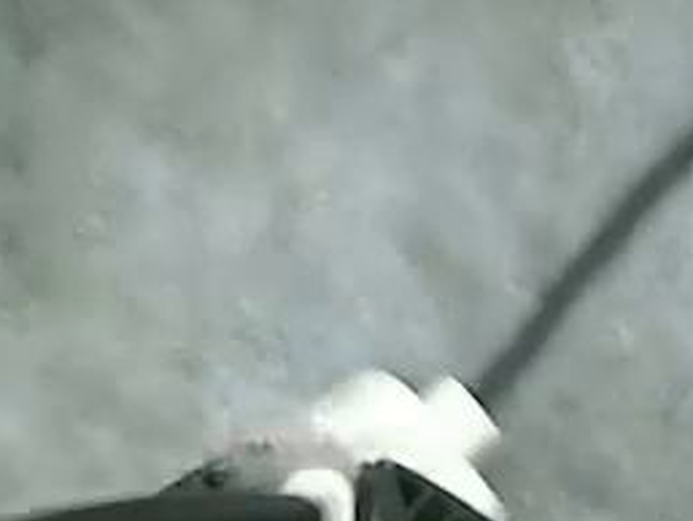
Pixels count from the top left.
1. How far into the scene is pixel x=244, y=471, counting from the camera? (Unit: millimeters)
125
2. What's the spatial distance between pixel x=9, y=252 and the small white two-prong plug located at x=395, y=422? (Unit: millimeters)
66
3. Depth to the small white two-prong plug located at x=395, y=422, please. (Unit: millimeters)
198
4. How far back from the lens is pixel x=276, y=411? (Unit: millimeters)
199
